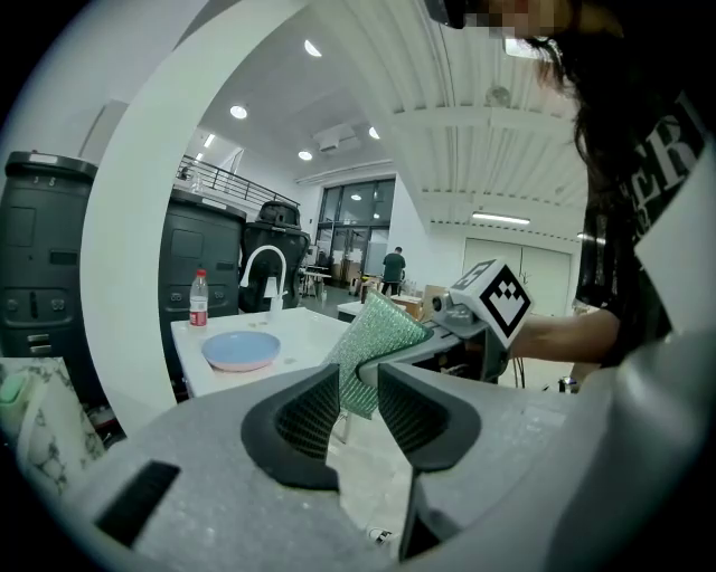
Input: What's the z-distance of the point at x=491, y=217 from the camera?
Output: 2.89 m
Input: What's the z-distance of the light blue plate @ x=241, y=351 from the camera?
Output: 0.49 m
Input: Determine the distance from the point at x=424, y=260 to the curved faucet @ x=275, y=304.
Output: 4.92 m
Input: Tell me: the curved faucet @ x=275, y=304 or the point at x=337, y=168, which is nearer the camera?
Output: the curved faucet @ x=275, y=304
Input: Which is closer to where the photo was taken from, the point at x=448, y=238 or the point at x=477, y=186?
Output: the point at x=477, y=186
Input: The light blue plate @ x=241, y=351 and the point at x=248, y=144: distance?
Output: 7.18 m
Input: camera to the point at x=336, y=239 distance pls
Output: 6.80 m
